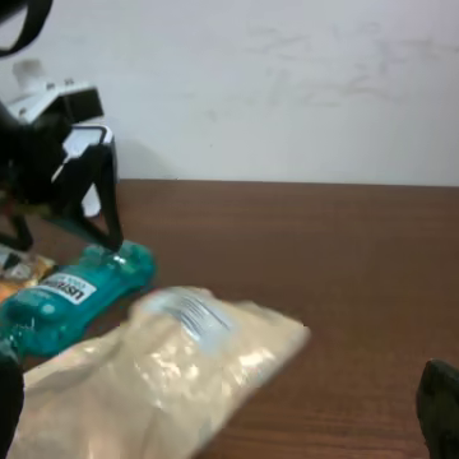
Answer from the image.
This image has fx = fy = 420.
Tell me whether the pouch at pixel x=158, y=357 is left or right of the bottle at pixel x=69, y=300 in the image.
right
Does a forward translation of 30cm leave the gripper's fingertips short of the point level with the pouch at pixel x=158, y=357?
no
